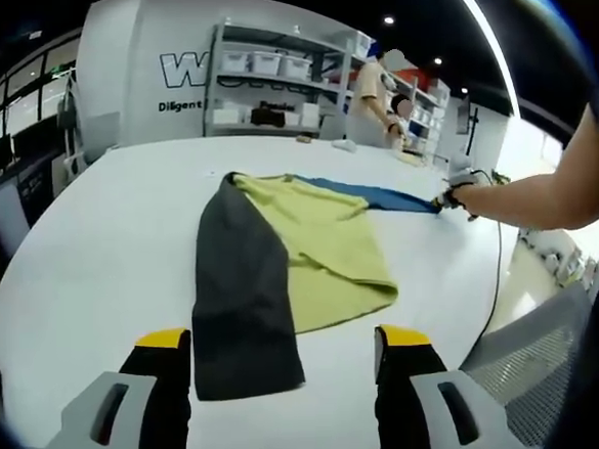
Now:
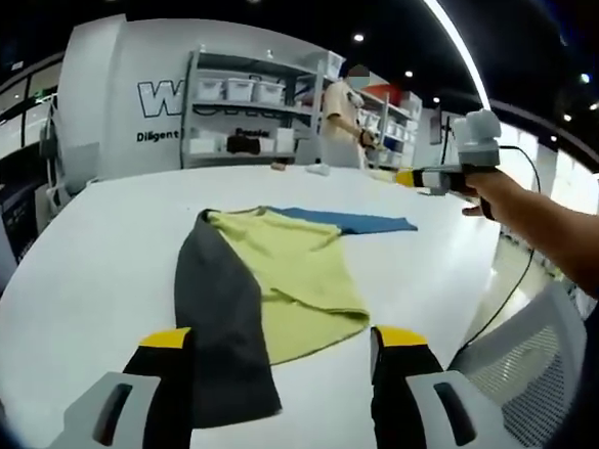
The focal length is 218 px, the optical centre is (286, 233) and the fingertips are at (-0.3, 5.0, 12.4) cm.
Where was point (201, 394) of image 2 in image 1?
[219, 363]
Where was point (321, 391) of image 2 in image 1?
[346, 365]
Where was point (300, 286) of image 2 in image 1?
[328, 254]
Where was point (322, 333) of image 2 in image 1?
[348, 304]
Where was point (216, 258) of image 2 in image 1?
[242, 219]
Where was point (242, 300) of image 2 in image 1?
[268, 263]
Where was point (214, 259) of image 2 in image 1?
[240, 220]
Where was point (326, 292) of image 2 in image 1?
[353, 261]
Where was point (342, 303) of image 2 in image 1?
[369, 274]
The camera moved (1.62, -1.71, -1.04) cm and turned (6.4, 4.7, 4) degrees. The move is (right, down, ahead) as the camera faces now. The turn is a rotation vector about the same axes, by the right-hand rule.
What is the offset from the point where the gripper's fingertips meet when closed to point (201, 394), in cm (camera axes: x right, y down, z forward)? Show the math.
In image 1: (219, 363)
Lens distortion: too large to triangulate
Estimated depth ≈ 14.4 cm
Right of the camera ≈ -7.6 cm
Down from the camera ≈ 14.4 cm
Offset = (right, down, depth) - fingertips = (-7.6, 14.4, 14.4) - (-0.3, 5.0, 12.4) = (-7.3, 9.4, 2.0) cm
Between the fingers? no
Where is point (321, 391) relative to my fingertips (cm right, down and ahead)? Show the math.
In image 1: (346, 365)
Lens distortion: too large to triangulate
Estimated depth ≈ 16.4 cm
Right of the camera ≈ 3.2 cm
Down from the camera ≈ 14.8 cm
Offset = (right, down, depth) - fingertips = (3.2, 14.8, 16.4) - (-0.3, 5.0, 12.4) = (3.5, 9.8, 4.0) cm
Between the fingers? no
